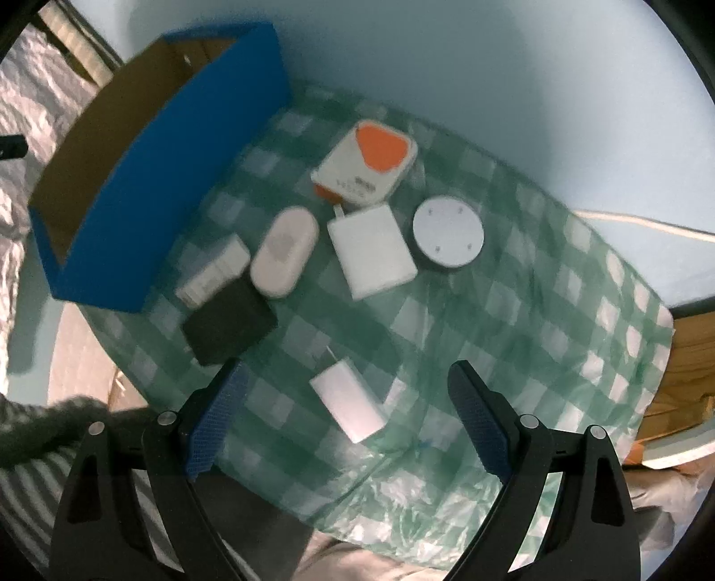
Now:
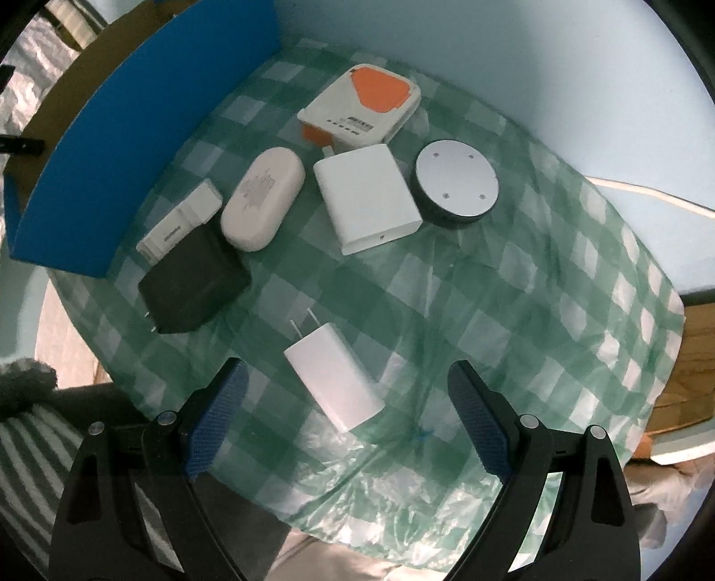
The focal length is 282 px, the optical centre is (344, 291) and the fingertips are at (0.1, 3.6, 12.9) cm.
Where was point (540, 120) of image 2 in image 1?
[530, 159]
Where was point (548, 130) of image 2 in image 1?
[538, 167]
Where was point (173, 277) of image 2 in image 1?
[213, 322]
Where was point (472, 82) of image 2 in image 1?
[466, 129]
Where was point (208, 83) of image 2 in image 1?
[227, 139]
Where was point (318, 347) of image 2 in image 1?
[335, 376]
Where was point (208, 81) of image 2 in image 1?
[228, 137]
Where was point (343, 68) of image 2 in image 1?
[349, 121]
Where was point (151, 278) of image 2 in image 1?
[193, 322]
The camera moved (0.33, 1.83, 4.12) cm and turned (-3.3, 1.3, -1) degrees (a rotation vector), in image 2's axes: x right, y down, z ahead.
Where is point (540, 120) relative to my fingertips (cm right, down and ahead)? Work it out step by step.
Same point in image 1: (530, 159)
Lens distortion: too large to triangulate
Depth by eye ≈ 17.3 cm
Right of the camera ≈ 17.8 cm
Down from the camera ≈ -15.6 cm
From the fingertips = (right, down, depth) - fingertips = (17.8, -15.6, 17.3) - (0.1, 3.6, 12.9) = (17.7, -19.2, 4.4) cm
Between the fingers? no
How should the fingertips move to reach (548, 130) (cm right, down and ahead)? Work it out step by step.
Same point in image 1: (538, 167)
Lens distortion: too large to triangulate
Depth by eye ≈ 17.5 cm
Right of the camera ≈ 18.9 cm
Down from the camera ≈ -14.9 cm
From the fingertips = (right, down, depth) - fingertips = (18.9, -14.9, 17.5) - (0.1, 3.6, 12.9) = (18.8, -18.5, 4.6) cm
Between the fingers? no
